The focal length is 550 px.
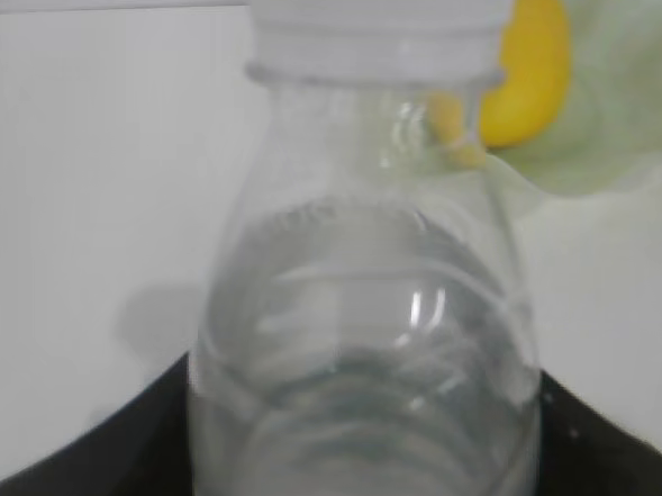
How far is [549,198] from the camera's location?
303mm

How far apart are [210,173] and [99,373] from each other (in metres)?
0.124

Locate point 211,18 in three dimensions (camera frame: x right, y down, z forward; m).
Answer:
(-0.085, -0.163, 0.392)

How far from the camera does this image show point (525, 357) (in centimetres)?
25.9

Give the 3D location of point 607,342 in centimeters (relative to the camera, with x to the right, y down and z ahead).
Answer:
(13.0, 4.4, 26.2)

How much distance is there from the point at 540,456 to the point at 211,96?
0.317m

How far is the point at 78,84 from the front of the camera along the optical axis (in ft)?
1.205

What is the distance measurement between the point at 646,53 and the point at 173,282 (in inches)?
11.67

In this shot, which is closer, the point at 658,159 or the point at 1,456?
the point at 1,456

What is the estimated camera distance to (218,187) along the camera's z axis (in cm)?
32.0

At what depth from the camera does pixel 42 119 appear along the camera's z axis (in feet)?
1.161

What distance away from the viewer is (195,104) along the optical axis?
0.353 meters

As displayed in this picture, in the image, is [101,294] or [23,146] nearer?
[101,294]

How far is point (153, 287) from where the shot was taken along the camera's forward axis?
0.954 ft

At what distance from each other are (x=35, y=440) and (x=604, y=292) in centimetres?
27.6

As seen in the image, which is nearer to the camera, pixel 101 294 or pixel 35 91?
pixel 101 294

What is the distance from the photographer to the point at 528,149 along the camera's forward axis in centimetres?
30.8

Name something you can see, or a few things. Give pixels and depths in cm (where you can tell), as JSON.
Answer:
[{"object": "mango", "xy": [529, 63], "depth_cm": 27.5}, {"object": "water bottle", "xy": [364, 317]}]
